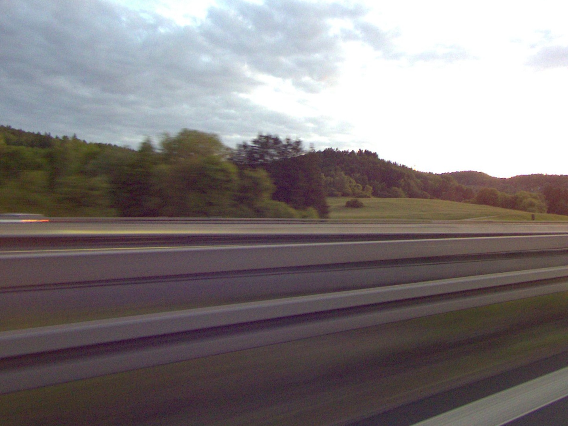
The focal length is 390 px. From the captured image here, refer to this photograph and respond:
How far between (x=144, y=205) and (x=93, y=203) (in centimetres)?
1216

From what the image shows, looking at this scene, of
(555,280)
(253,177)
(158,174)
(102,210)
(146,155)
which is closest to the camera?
(555,280)

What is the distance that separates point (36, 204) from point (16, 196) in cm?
227

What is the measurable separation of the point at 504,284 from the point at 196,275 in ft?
12.2

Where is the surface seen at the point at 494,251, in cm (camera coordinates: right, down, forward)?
(263, 46, 491)

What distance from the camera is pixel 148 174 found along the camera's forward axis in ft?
217

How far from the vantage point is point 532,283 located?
5055 mm

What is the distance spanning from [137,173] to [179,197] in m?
16.0

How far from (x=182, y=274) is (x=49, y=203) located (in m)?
51.5

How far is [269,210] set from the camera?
198 feet

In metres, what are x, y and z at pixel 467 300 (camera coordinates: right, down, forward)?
(1.98, 0.91, 4.26)

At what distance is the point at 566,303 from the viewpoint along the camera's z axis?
732cm

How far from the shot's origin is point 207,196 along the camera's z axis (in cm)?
5564

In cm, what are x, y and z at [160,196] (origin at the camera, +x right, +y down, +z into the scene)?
(-2035, -252, 6370)

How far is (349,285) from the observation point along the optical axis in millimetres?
8125

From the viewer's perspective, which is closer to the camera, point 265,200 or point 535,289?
point 535,289

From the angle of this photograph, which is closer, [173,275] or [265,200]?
[173,275]

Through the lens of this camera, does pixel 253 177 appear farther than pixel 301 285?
Yes

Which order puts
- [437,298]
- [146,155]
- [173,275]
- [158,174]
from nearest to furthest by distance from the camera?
[173,275]
[437,298]
[158,174]
[146,155]

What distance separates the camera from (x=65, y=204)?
47.6m

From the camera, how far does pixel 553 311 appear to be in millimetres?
6195

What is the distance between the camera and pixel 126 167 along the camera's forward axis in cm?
6548

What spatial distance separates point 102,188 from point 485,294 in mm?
52475
